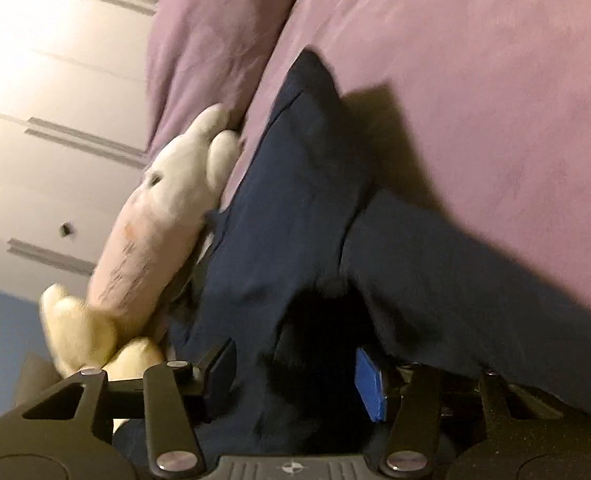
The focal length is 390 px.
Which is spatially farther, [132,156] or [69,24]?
[132,156]

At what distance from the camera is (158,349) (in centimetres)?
72.3

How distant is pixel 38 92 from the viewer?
1631 millimetres

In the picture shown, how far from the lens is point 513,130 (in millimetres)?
142

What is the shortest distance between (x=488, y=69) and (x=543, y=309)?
0.407 feet

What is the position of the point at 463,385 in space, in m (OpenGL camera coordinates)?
(0.040, -0.034, -0.081)

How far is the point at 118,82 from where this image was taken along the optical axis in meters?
1.750

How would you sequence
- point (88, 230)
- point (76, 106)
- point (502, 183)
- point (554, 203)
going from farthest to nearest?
point (88, 230) → point (76, 106) → point (502, 183) → point (554, 203)

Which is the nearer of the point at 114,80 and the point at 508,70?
the point at 508,70

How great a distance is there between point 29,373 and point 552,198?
2.118 m

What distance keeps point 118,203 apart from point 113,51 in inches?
33.91

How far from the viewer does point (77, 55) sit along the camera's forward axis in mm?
1607

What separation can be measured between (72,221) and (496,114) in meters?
2.353

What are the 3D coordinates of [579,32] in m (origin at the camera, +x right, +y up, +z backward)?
(0.118, 0.088, -0.113)

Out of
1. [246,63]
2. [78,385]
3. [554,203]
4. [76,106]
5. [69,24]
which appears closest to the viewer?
[78,385]

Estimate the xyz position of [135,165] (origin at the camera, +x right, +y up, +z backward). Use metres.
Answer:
(-0.876, 0.416, -1.992)

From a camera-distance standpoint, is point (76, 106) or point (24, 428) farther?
point (76, 106)

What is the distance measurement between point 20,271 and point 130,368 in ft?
6.833

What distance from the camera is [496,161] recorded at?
148 mm

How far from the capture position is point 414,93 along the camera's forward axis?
21.6cm

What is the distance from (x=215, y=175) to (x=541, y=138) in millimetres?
510

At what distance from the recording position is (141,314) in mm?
704

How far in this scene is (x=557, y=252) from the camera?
4.42 inches
